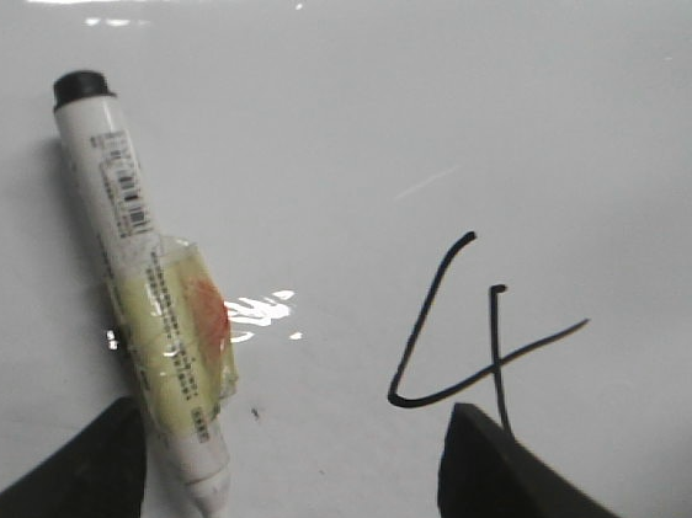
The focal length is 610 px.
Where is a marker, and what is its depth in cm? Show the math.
Location: (156, 320)
Edges: (117, 325), (218, 291)
Size in the image = √((218 - 117)² + (325 - 291)²) = 107 px
True size ≈ 2.9 cm
Depth = focal length × true size / size in the image = 610 × 2.9 / 107 = 16.5 cm
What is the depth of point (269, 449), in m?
0.178
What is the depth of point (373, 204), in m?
0.189
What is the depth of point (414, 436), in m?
0.193
